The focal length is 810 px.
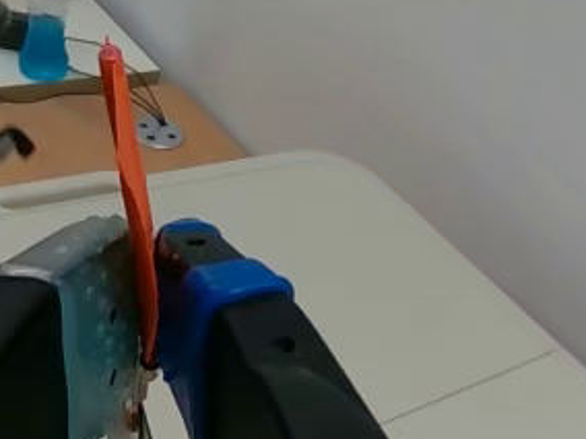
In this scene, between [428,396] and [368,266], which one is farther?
[368,266]

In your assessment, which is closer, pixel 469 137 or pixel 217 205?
pixel 217 205

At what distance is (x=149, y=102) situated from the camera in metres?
1.139

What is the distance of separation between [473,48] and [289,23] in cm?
27.4

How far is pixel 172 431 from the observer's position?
1.482 feet

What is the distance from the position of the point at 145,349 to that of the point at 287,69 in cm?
88.8

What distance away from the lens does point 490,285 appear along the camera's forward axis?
2.084ft

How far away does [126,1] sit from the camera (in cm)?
126.8

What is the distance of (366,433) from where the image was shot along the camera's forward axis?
0.244ft

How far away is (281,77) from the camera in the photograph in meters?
0.999

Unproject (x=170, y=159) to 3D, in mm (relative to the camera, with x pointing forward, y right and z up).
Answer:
(1042, -160, 77)

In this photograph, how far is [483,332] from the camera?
0.588 m

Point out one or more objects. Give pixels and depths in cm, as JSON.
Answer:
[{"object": "small bottle", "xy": [44, 9], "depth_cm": 106.0}]

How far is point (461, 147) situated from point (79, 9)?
0.749 meters

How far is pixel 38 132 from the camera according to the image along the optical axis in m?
1.016

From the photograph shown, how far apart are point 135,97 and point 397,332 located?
646mm

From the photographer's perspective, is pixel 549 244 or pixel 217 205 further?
pixel 549 244

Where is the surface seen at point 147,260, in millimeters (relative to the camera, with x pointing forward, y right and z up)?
(120, -22, -6)
